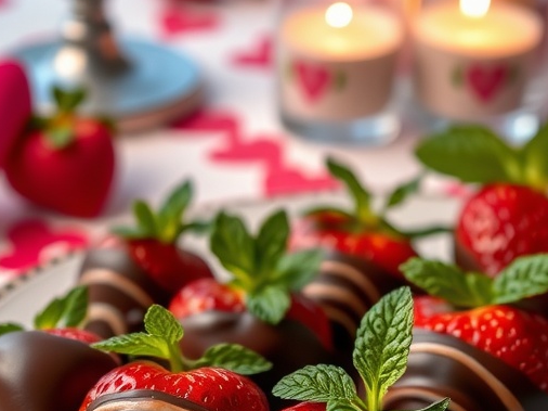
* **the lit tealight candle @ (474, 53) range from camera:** 25 inches
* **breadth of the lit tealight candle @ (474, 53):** 2 inches
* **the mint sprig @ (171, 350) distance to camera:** 18 inches
